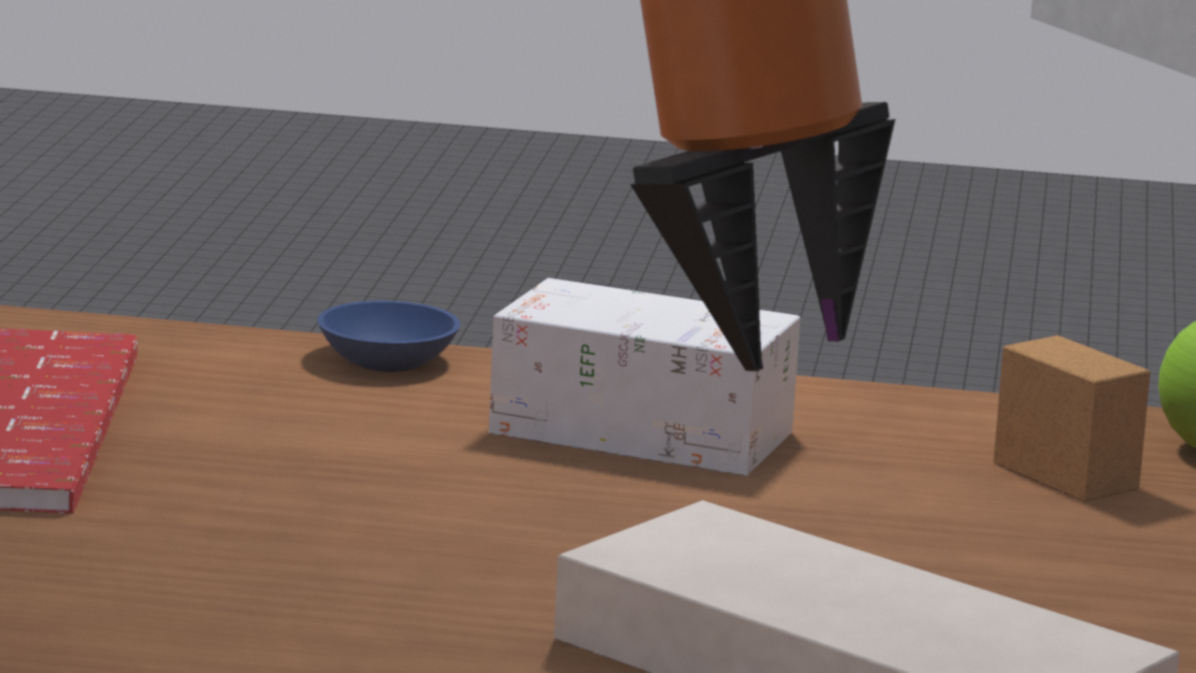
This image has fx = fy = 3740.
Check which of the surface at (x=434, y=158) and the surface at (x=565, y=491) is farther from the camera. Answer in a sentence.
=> Between the surface at (x=434, y=158) and the surface at (x=565, y=491), the one lying at greater depth is the surface at (x=434, y=158).
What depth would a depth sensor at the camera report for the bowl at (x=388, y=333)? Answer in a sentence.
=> By my estimate, the bowl at (x=388, y=333) is 2.03 metres from the camera.
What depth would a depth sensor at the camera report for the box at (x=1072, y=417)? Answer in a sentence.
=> Seen from the camera, the box at (x=1072, y=417) lies at a depth of 1.85 metres.
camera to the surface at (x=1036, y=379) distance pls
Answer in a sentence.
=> From the viewpoint of this photo, the surface at (x=1036, y=379) is 1.86 metres away.
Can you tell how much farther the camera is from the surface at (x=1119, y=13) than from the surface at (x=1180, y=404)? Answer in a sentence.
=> The front-to-back separation from the surface at (x=1180, y=404) back to the surface at (x=1119, y=13) is 5.15 metres.
